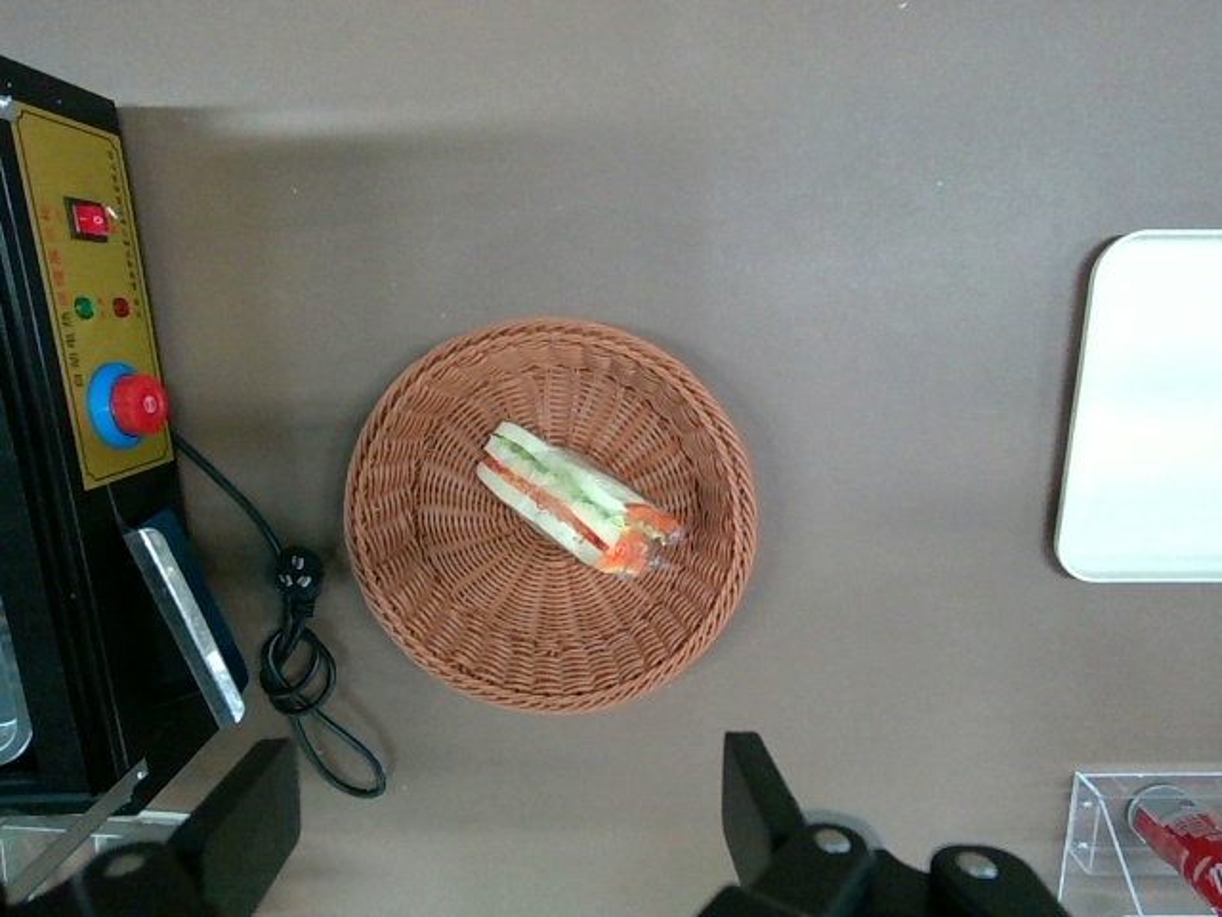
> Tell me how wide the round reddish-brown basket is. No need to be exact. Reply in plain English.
To fit around the round reddish-brown basket, the fingers should spread 293 mm.
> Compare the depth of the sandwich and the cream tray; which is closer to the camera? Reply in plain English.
When the sandwich and the cream tray are compared by distance to the camera, the closer is the sandwich.
